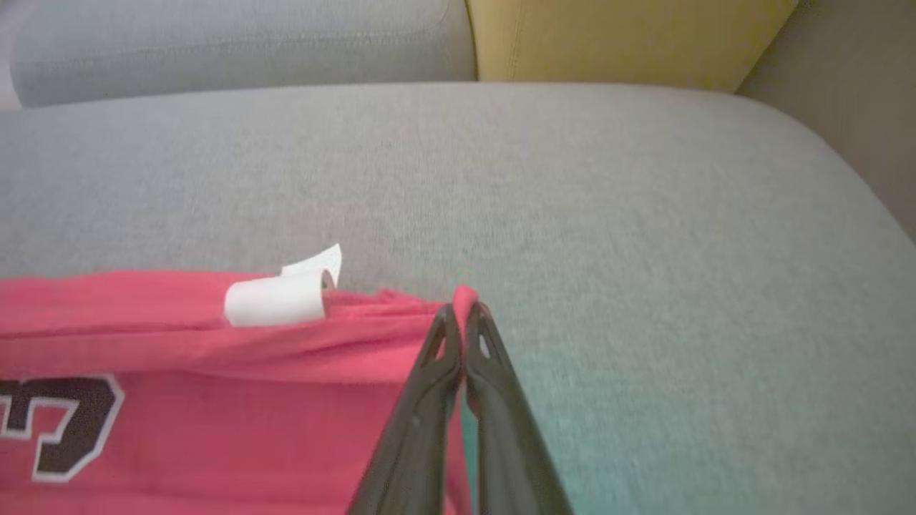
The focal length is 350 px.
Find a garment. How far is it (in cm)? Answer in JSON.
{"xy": [227, 415], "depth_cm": 13.6}
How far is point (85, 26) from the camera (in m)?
0.360
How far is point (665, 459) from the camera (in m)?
0.142
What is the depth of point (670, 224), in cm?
20.3
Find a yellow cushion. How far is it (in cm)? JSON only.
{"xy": [688, 43], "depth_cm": 34.6}
